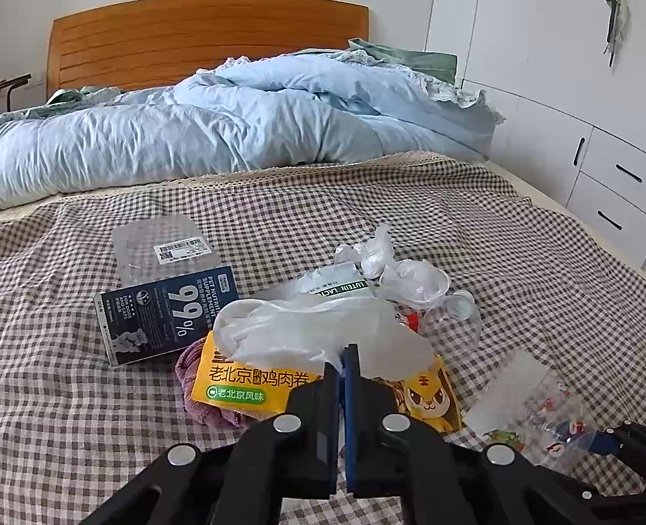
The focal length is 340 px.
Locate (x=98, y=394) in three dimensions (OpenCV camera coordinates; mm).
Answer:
(-200, 114, 234)

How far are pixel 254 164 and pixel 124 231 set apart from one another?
304 mm

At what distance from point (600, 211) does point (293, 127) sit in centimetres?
118.3

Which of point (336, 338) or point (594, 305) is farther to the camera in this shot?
point (594, 305)

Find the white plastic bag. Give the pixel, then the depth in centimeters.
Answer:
[310,329], 13.5 centimeters

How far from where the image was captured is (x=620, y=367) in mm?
307

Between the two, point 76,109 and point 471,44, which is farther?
point 471,44

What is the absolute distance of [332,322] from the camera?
136mm

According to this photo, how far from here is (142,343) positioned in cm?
24.6

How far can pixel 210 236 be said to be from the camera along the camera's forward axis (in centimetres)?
48.4

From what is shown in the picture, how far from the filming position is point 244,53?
1.478m

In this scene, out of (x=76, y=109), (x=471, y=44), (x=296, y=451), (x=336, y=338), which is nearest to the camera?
(x=296, y=451)

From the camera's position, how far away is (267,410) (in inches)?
8.65

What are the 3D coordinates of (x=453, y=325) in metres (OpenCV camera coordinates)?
(0.150, 0.072, 0.365)

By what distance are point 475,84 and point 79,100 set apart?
1.781m

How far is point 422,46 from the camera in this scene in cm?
178.6

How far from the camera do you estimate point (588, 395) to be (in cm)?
27.5

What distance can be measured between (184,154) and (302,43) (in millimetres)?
1378
